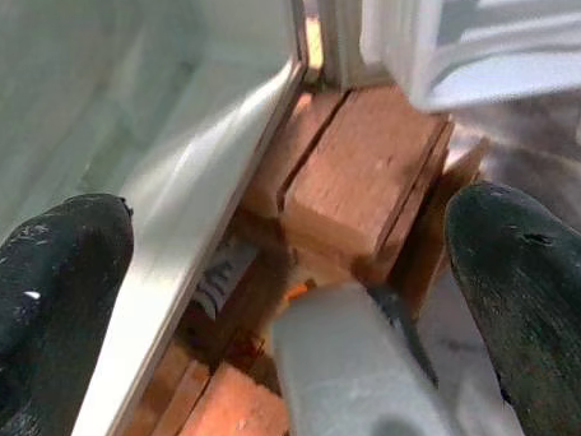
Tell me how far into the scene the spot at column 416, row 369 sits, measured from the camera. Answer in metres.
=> Around 0.229 metres.
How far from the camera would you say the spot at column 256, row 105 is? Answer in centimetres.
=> Around 42.6 centimetres.
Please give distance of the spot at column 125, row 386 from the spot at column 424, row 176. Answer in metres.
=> Around 0.300 metres.
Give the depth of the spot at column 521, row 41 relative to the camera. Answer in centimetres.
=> Around 31.8 centimetres.
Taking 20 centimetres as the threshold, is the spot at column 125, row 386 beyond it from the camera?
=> Yes.
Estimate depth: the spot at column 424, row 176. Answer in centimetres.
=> Around 46.9 centimetres.
